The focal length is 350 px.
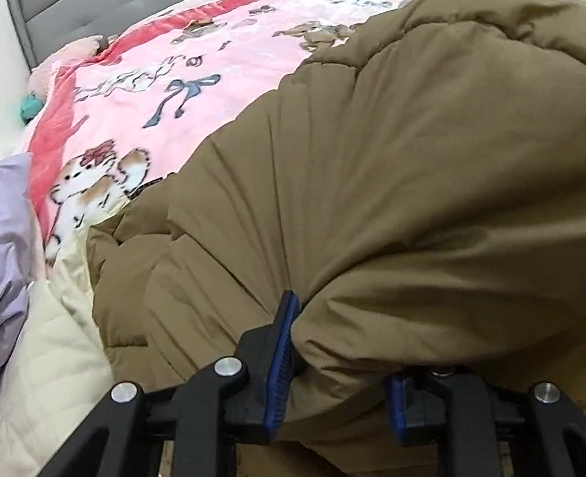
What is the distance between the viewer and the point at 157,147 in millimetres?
443

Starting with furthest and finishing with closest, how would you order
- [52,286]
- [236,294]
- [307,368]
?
[52,286]
[236,294]
[307,368]

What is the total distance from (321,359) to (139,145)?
47.6cm

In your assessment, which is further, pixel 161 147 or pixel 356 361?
pixel 161 147

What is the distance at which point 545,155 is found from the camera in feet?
0.180

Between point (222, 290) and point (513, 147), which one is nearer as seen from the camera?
point (513, 147)

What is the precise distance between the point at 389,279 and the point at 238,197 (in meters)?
0.083

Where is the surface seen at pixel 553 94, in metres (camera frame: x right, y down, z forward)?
(0.054, -0.030, 0.052)

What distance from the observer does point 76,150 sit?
521mm

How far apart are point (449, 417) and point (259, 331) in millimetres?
55

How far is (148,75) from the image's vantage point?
708 mm

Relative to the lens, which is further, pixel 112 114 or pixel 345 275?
pixel 112 114

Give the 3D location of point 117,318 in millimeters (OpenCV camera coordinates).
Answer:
(-103, 47, 180)

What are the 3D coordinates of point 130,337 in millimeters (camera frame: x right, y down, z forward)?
(-94, 57, 178)

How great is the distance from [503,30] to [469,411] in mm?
95

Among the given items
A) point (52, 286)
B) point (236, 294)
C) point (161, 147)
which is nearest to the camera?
point (236, 294)

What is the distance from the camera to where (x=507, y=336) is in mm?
67

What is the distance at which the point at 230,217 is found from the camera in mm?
140

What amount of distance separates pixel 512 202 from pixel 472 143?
16mm

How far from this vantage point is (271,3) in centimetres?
98.5

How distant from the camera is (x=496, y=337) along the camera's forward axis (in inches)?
2.66

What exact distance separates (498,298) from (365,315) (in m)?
0.031

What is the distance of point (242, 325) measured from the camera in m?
0.116
